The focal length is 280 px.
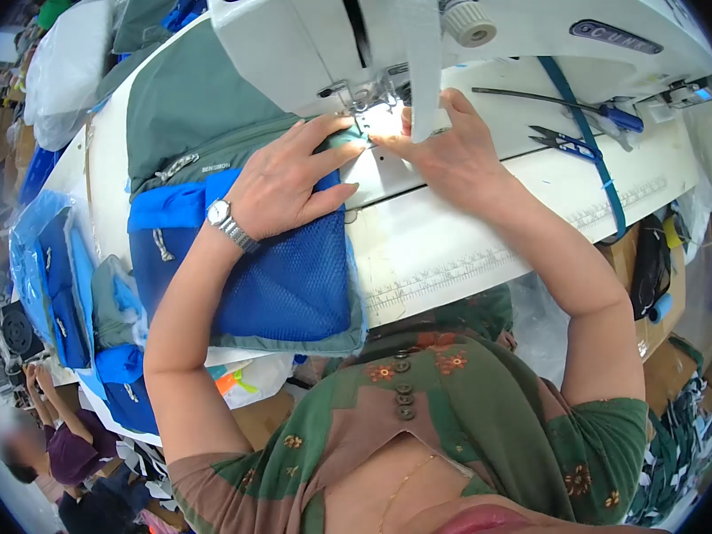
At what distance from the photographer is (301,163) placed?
0.217 meters

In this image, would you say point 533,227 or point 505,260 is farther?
point 505,260

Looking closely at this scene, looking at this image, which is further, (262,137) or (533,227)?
(262,137)

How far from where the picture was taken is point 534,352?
0.509 metres

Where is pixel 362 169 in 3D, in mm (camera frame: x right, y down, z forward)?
(7, -97, 263)

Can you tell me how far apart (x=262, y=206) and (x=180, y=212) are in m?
0.126

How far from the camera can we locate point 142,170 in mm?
262

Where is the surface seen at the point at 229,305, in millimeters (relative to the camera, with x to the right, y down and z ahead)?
(-140, 43, 280)

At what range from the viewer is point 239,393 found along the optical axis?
62.7 centimetres

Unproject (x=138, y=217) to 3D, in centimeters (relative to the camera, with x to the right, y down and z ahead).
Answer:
(-27.8, -6.2, 26.6)

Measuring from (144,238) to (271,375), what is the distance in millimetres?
414

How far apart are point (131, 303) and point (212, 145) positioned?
27.0 centimetres

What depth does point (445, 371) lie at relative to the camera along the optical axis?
0.728 ft

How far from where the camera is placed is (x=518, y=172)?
237mm

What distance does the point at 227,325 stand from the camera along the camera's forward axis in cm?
28.7

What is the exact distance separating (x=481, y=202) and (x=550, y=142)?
0.134 meters

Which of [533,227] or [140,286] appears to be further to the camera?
[140,286]

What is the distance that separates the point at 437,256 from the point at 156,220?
326mm

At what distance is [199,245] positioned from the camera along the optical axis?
0.734 feet

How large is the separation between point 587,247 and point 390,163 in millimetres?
224

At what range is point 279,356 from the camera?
55.0cm
